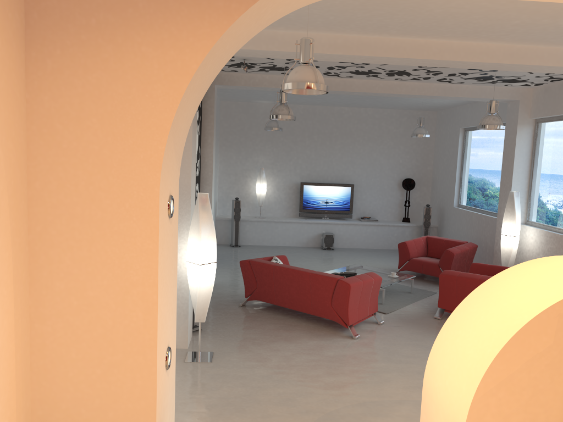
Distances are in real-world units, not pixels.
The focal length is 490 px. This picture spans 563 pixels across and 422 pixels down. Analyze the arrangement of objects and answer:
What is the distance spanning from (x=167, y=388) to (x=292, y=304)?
4.31 m

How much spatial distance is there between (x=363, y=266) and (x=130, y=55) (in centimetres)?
735

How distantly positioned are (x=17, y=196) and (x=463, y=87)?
25.5 feet

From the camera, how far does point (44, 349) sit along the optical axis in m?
1.95

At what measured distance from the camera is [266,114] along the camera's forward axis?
12.2 metres

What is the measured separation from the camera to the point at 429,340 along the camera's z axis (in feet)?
19.9

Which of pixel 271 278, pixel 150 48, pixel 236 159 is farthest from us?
pixel 236 159

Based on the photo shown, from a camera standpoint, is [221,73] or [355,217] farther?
[355,217]

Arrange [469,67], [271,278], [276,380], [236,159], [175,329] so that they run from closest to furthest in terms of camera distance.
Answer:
[175,329] → [276,380] → [469,67] → [271,278] → [236,159]

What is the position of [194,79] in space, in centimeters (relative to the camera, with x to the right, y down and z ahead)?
(-34, -52, 192)

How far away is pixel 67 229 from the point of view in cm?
190

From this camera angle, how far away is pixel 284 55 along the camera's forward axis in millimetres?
5365

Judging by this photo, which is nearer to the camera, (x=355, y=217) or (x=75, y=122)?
(x=75, y=122)

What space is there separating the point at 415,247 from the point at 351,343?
4.01 meters

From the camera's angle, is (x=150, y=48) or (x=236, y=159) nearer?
(x=150, y=48)

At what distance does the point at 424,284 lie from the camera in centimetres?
878

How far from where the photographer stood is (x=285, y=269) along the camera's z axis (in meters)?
6.43

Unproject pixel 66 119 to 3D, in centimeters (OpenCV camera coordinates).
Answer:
(-82, -35, 185)

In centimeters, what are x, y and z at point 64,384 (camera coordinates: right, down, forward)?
(-88, 70, 197)

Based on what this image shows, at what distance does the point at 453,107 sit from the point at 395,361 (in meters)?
7.80

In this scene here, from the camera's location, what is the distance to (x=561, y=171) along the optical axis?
7549 mm

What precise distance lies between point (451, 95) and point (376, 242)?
4855 millimetres

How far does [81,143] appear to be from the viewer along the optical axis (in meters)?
1.86
